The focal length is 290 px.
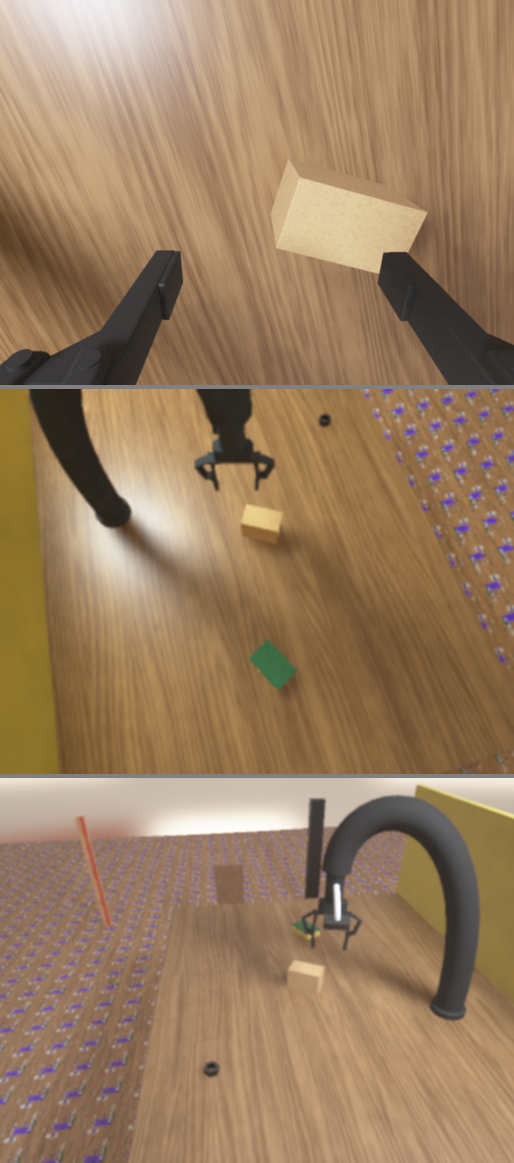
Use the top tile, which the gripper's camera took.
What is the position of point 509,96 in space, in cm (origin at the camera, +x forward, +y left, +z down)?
(24.3, -21.2, -8.1)

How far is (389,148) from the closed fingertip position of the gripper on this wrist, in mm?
192

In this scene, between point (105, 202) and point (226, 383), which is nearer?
point (105, 202)

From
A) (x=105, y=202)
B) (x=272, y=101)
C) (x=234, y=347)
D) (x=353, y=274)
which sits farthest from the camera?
(x=234, y=347)

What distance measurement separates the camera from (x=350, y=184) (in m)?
0.220

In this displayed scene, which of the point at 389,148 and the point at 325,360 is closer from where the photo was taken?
the point at 389,148

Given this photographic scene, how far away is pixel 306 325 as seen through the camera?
31.2 cm

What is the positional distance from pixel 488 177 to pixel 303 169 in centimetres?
17.9

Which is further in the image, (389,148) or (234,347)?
(234,347)

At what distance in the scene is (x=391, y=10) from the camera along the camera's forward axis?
0.730ft

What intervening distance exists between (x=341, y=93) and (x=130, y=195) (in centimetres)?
20.7

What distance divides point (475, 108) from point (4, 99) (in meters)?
0.395

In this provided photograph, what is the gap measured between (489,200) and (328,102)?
0.181 meters

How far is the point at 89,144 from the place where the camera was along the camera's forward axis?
251 mm

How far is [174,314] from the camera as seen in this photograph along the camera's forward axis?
30.6 cm

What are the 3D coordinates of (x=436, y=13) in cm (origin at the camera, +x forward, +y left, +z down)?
(22.4, -13.9, -13.8)

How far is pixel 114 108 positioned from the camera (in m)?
0.242

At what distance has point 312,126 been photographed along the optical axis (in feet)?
0.815

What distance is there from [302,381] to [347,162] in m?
0.260

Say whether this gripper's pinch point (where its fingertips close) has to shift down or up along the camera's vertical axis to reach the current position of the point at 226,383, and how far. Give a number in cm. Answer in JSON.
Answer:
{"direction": "down", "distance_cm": 19.4}

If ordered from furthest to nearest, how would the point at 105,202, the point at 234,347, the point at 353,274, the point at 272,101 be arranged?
the point at 234,347 > the point at 353,274 > the point at 105,202 > the point at 272,101

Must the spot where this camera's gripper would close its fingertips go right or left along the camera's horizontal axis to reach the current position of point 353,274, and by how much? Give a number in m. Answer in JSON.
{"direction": "right", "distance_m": 0.089}

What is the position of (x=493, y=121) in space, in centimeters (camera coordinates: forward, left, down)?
(24.9, -20.3, -6.1)

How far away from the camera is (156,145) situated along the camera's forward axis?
0.252 metres

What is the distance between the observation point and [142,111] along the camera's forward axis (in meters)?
0.243

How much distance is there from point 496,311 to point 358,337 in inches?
5.84

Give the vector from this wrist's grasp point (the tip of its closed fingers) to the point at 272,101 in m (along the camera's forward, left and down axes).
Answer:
(0.130, -0.003, -0.105)
